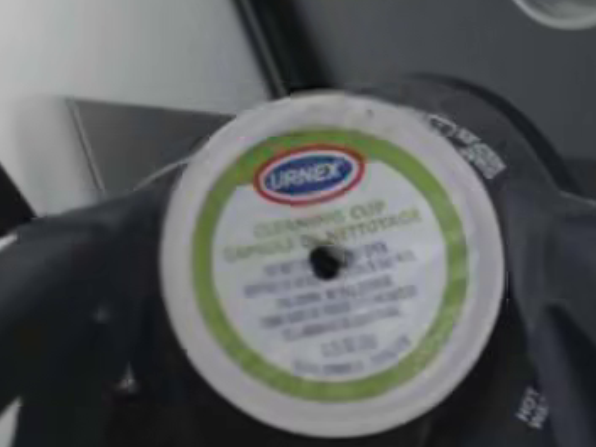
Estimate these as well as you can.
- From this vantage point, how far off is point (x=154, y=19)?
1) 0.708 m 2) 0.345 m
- 1
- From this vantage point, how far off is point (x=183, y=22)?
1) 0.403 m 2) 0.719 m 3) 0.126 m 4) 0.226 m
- 2
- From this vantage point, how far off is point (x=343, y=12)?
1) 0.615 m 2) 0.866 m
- 1
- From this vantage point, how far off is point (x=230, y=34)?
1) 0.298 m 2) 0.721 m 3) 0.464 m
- 2
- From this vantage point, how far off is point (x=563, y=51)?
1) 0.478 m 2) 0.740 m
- 1
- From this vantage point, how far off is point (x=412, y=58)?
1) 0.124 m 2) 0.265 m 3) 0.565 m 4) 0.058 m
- 3
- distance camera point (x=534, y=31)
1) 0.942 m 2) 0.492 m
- 2
